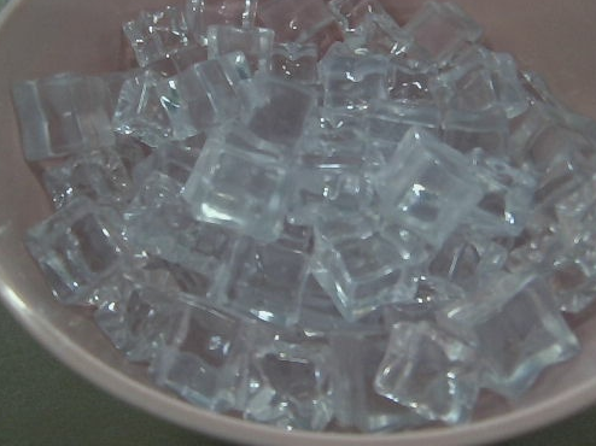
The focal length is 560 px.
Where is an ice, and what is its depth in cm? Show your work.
Position in the image: (62, 109)
Opposite edges: (19, 122), (108, 106)
Span in the image = sqrt((108 - 19)**2 + (122 - 106)**2) = 90 px
Actual span ~ 2.9 cm
Depth = focal length * actual span / span in the image = 560 * 2.9 / 90 = 18.0 cm
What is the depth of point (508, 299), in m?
0.142
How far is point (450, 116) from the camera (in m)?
0.192
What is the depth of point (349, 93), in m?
0.203
